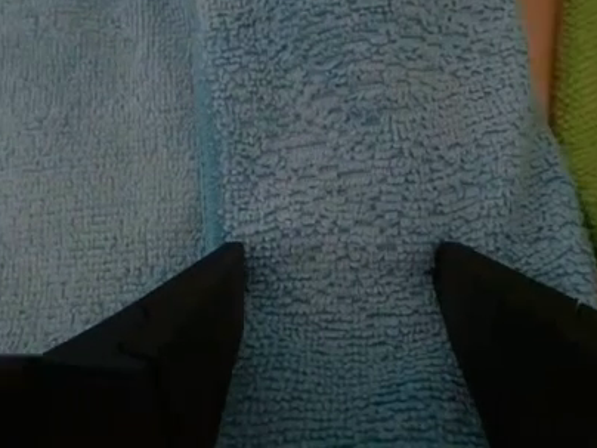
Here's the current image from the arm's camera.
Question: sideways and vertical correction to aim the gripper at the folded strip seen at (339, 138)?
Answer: left by 0.003 metres, then up by 0.027 metres

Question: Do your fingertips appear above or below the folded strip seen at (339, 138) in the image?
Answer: below

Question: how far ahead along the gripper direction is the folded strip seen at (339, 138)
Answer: 0.014 metres

